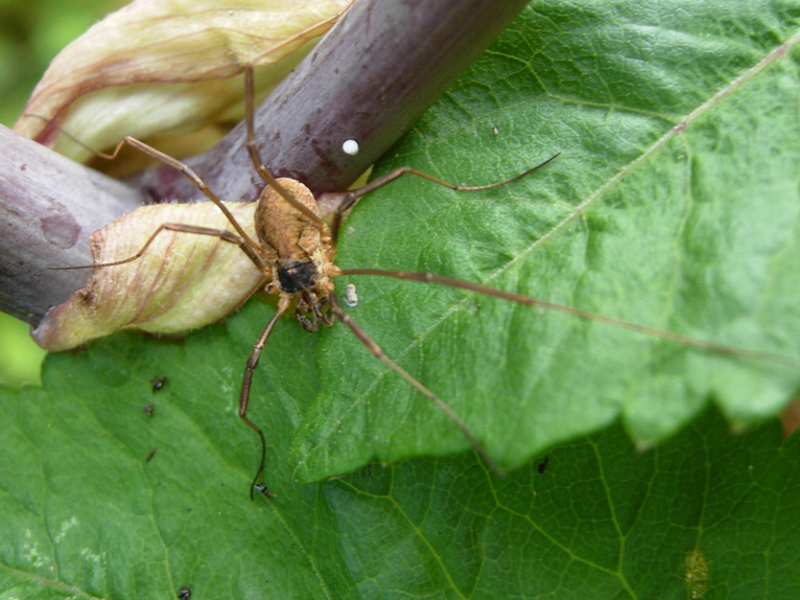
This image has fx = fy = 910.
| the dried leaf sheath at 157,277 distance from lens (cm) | 4.9 |
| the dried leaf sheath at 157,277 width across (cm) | 0.7 |
